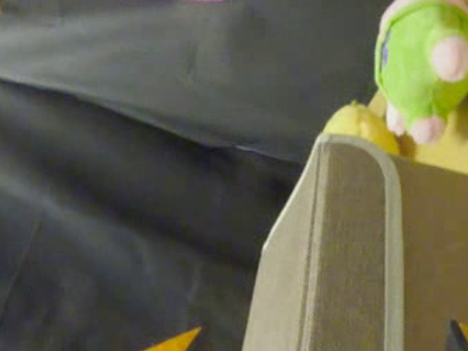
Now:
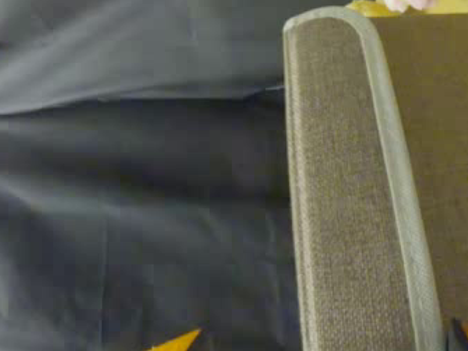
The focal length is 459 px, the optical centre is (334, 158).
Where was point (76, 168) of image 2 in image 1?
[28, 155]
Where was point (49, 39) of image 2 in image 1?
[56, 22]
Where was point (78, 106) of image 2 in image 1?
[54, 96]
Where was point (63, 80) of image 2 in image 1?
[51, 66]
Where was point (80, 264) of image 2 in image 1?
out of view
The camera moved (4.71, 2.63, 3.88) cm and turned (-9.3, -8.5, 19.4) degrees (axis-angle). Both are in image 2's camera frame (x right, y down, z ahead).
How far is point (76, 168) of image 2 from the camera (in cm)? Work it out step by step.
Same point in image 1: (28, 155)
Lens distortion: too large to triangulate
Depth ≈ 95.8 cm
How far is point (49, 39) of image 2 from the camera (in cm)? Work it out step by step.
Same point in image 1: (56, 22)
Lens distortion: too large to triangulate
Depth ≈ 91.5 cm
